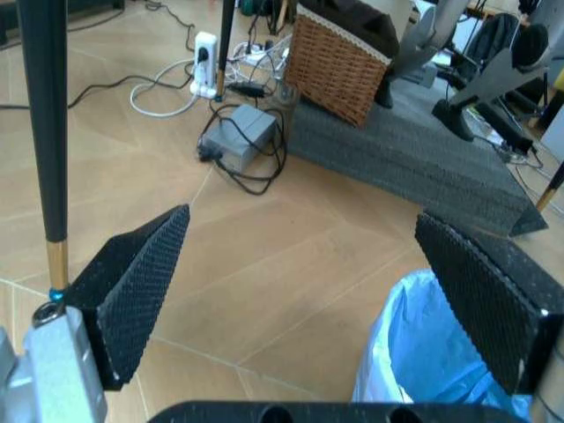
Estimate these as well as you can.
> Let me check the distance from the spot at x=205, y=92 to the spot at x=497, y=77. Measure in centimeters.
99.9 centimeters or so.
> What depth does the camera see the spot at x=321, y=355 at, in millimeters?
Depth: 504 millimeters.
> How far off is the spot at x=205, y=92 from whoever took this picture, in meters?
It's about 1.043 meters away.
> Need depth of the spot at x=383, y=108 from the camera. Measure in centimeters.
I'd estimate 107.4 centimeters.
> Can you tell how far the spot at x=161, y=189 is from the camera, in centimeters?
The spot at x=161, y=189 sits about 68.8 centimeters away.
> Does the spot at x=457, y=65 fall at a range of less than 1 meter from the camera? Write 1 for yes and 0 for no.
0
